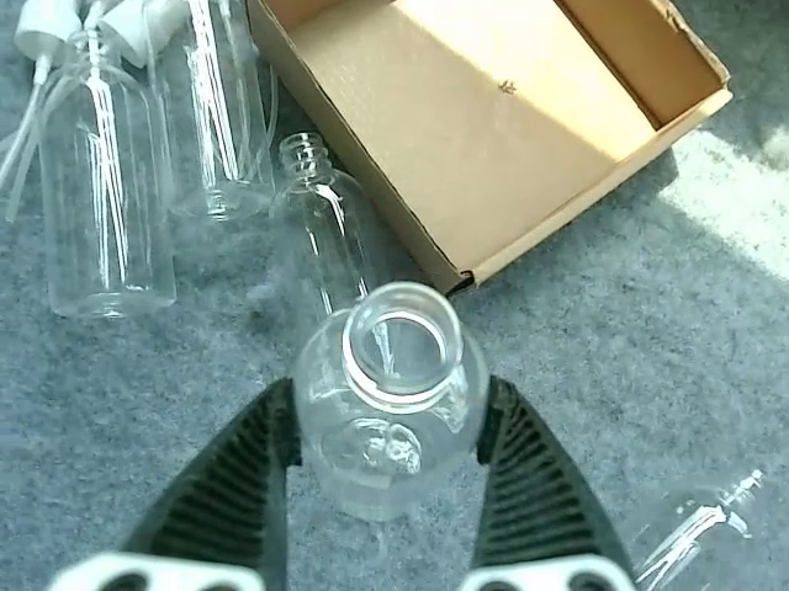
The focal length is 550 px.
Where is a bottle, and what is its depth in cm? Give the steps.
Location: (100, 128)
Edges: (94, 28), (113, 316)
Size in pixels = √((113 − 94)² + (316 − 28)²) = 289 px
Actual size ≈ 12.2 cm
Distance from the camera = focal length × actual size / size in pixels = 550 × 12.2 / 289 = 23.2 cm
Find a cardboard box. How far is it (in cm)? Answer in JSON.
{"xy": [486, 117], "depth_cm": 26.7}
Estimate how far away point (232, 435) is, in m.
0.10
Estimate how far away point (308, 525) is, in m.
0.22
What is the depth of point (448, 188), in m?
0.26
